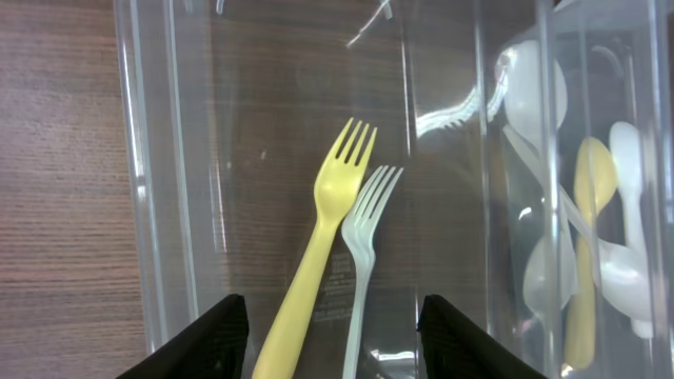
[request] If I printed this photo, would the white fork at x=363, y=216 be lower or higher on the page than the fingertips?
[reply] The white fork at x=363, y=216 is higher in the photo.
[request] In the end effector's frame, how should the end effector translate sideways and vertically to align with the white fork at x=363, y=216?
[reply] The gripper should go 1.6 centimeters right and 3.0 centimeters down.
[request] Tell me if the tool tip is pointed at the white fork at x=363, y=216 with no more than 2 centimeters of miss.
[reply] no
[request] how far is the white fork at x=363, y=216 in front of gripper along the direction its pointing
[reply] About 10.4 centimeters.
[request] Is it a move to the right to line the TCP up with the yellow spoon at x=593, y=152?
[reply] yes
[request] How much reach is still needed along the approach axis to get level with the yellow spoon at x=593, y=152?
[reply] Something like 14.8 centimeters.
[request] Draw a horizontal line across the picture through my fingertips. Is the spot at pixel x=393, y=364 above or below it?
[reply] In the picture, the spot at pixel x=393, y=364 is below the fingertips.
